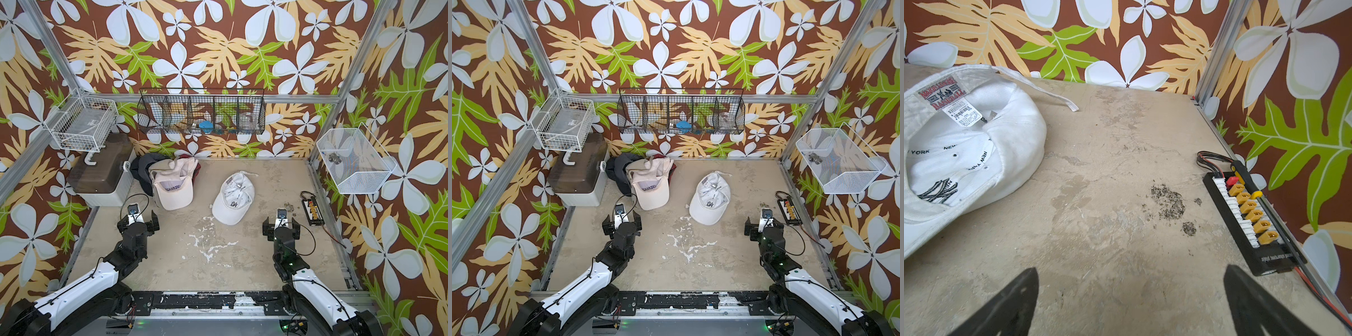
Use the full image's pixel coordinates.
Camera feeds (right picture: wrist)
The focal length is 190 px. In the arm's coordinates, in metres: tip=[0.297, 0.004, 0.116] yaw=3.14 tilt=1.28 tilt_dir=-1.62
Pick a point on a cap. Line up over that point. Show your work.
Cap: pixel (947, 142)
Spot straight below the gripper: (1111, 325)
Error right in the picture ≈ -0.251 m
Error up in the picture ≈ 0.186 m
Picture right, in the arm's axes = (cos(yaw), sin(yaw)) = (cos(3.14), sin(3.14)) = (-1.000, 0.002)
Picture up, in the arm's axes = (-sin(yaw), cos(yaw)) = (-0.002, -1.000)
Move = error right × picture right + error up × picture up = -0.251 × (-1.000, 0.002) + 0.186 × (-0.002, -1.000) = (0.251, -0.187) m
Goal = tip + move = (0.297, 0.004) + (0.251, -0.187) = (0.548, -0.183) m
Length of the move = √(0.251² + (-0.187)²) = 0.313 m
Lined up already (within 0.02 m)? 0.313 ≥ 0.02, so no
